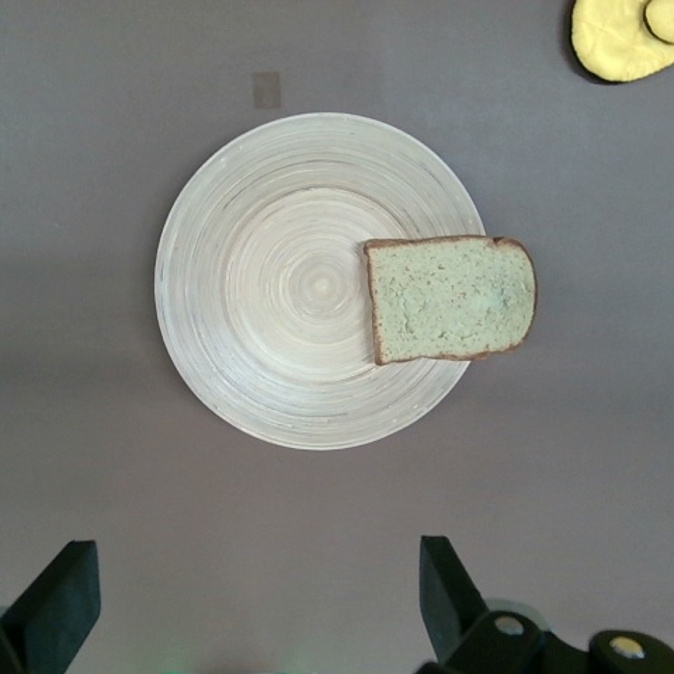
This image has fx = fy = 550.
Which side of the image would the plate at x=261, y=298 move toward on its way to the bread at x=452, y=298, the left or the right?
right
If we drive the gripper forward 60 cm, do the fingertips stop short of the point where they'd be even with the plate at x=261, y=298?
No
